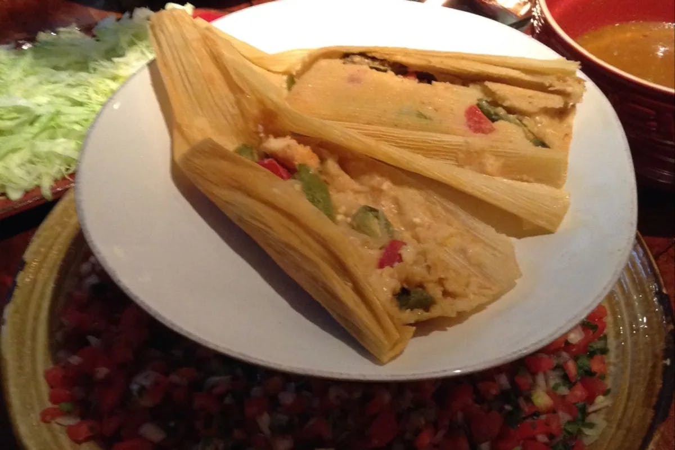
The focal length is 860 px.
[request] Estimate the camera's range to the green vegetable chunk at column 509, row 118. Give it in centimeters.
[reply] Depth: 38.0 centimetres.
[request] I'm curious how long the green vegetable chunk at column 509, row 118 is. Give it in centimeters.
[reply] Estimated 3.7 centimetres.
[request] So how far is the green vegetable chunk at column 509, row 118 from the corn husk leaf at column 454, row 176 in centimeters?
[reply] approx 4.8 centimetres
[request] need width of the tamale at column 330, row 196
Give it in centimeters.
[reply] I'd put it at 6.2 centimetres.
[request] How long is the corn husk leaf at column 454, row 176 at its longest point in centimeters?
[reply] Somewhere around 16.3 centimetres.
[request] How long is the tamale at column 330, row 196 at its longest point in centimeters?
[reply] 17.1 centimetres, roughly.
